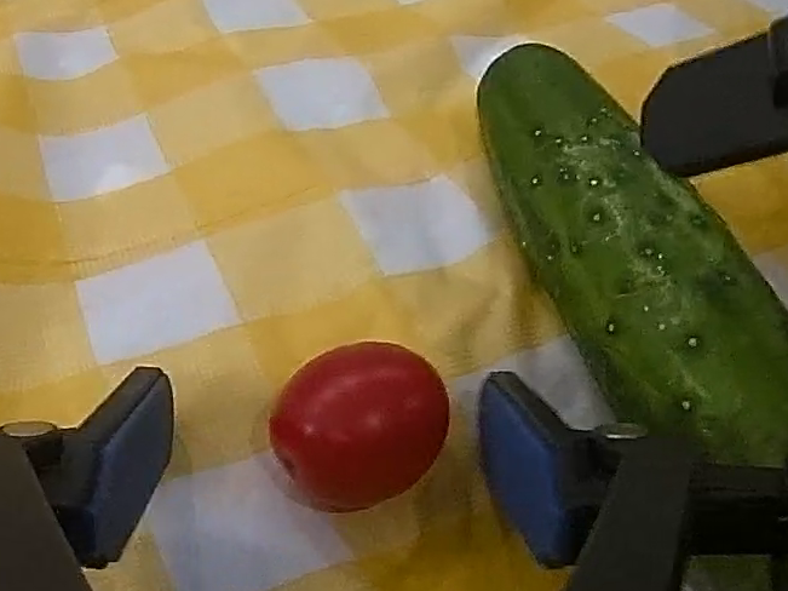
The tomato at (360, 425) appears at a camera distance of 14.5 cm.
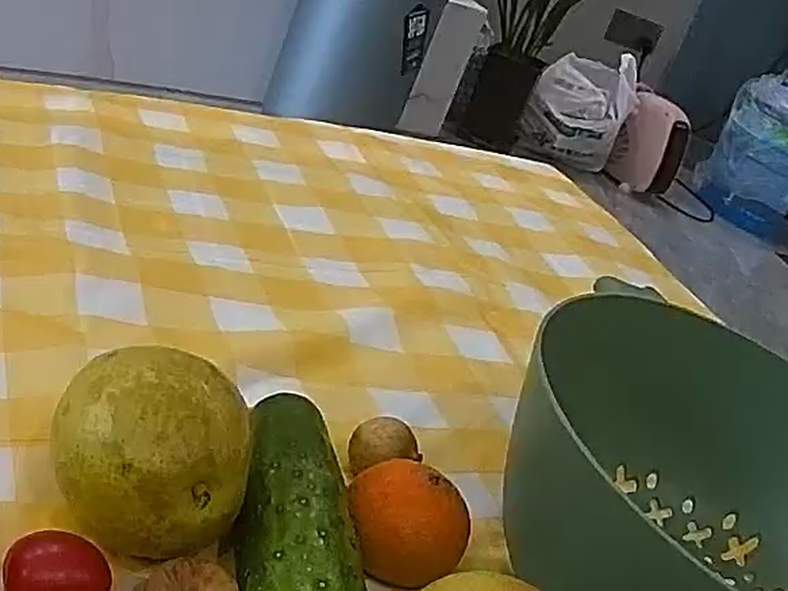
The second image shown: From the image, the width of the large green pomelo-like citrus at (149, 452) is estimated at 5.8 cm.
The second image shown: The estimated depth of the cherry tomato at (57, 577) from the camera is 27.6 cm.
